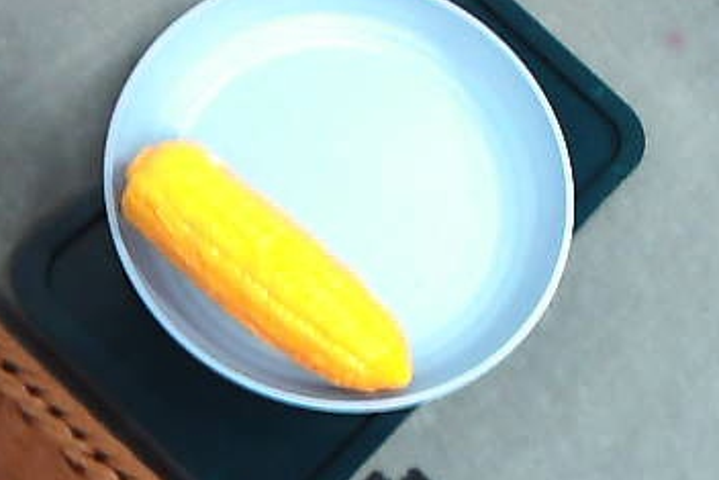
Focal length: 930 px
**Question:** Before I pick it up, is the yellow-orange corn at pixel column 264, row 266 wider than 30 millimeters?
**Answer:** Yes

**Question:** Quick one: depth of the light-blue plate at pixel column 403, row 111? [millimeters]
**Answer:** 439 millimeters

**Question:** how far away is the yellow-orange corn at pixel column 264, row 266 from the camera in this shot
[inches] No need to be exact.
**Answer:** 14 inches

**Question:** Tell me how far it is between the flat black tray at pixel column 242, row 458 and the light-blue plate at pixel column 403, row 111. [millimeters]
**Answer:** 177 millimeters

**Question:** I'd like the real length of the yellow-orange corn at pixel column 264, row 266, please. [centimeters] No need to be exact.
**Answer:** 14 centimeters

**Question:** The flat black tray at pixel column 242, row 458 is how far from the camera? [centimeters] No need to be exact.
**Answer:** 38 centimeters

